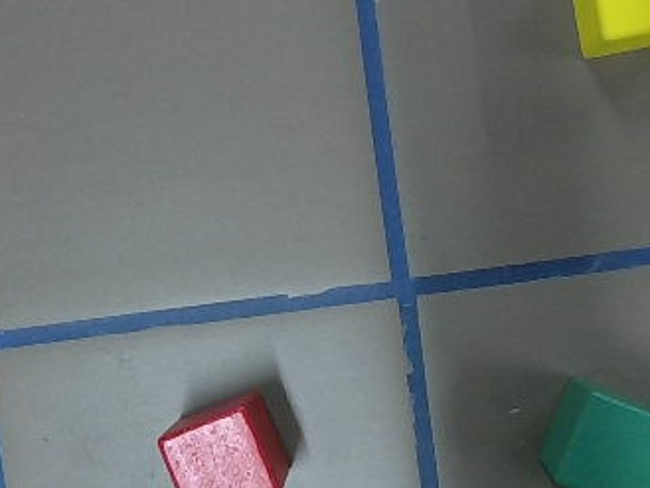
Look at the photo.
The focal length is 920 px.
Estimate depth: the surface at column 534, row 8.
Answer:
19.2 in
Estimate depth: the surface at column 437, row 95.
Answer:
19.3 in
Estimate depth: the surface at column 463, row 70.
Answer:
19.3 in
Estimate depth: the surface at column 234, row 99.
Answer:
19.6 in
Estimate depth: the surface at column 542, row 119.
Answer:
19.2 in
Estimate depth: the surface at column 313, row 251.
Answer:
19.5 in
